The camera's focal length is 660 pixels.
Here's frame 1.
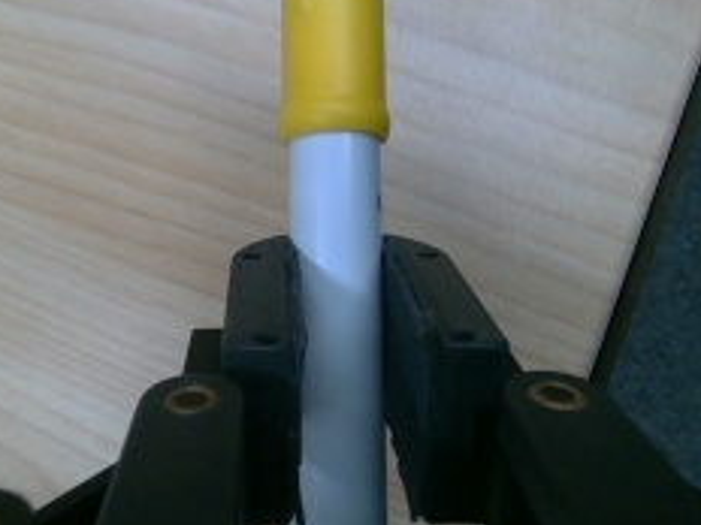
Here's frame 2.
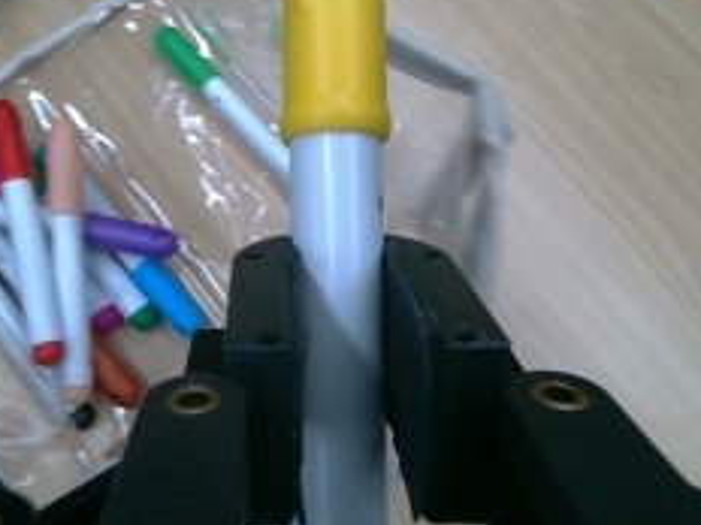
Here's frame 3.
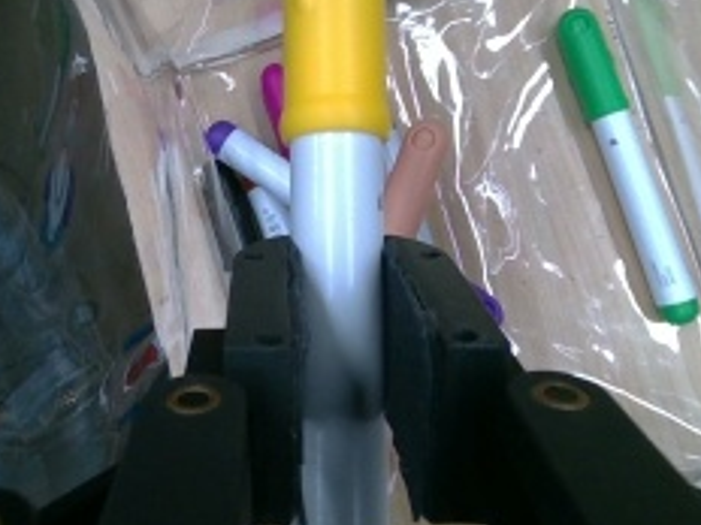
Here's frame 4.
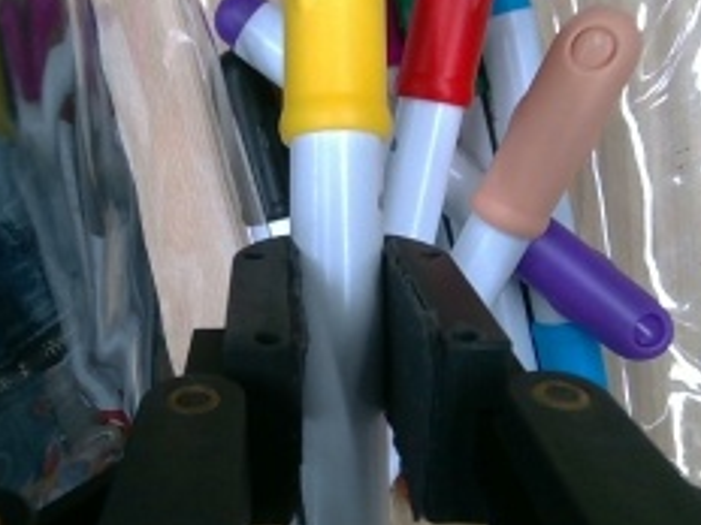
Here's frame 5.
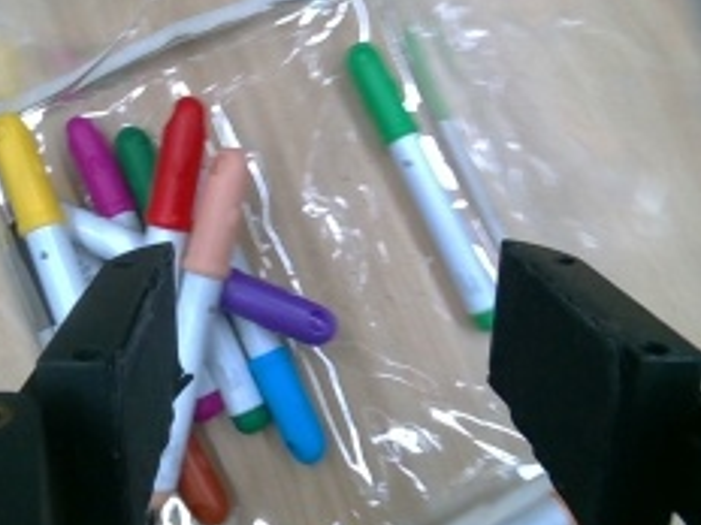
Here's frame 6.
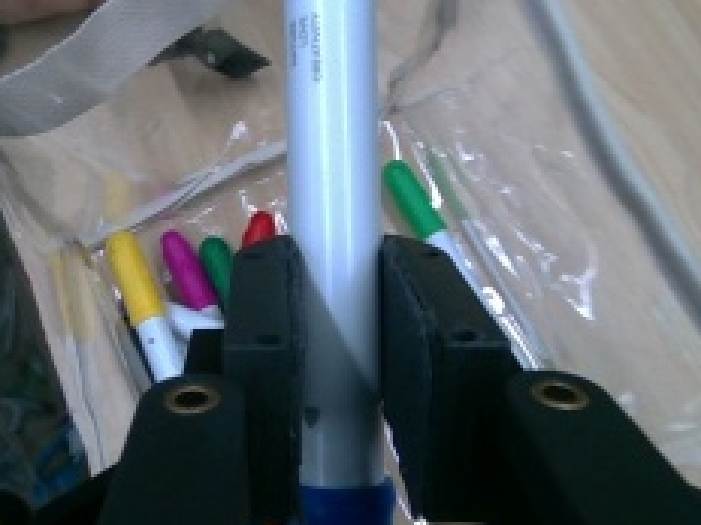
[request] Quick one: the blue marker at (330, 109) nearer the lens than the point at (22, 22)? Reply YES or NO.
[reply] YES
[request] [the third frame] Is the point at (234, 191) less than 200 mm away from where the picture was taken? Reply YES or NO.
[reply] NO
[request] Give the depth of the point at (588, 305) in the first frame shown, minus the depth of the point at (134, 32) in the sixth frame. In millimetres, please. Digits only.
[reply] -57
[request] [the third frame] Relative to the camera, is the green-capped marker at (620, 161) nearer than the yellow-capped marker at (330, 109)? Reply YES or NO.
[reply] NO
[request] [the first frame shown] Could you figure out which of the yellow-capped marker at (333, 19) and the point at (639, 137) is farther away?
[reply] point at (639, 137)
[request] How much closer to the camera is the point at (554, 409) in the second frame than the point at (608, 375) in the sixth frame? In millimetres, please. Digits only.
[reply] 275
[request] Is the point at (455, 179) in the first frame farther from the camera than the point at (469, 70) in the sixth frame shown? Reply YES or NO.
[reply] NO
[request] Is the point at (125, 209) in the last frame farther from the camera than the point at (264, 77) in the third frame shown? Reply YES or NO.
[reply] YES
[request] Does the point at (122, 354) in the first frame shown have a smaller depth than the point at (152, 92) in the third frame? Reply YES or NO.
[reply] YES
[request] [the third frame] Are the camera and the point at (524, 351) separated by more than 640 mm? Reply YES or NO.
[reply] NO
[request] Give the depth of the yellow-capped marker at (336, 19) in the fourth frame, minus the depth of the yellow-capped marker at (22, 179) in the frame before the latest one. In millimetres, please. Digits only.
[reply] -123
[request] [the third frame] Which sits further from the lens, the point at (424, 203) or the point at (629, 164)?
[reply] point at (629, 164)
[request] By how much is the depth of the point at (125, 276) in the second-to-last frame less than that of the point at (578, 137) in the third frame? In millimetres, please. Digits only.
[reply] 198
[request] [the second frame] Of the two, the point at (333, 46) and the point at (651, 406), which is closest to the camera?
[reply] point at (333, 46)
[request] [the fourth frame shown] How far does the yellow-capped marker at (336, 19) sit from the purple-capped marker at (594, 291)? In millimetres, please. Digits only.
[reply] 94
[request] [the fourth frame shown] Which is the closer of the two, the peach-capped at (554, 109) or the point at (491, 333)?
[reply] point at (491, 333)
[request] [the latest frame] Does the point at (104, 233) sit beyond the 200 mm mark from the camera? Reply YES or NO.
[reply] YES
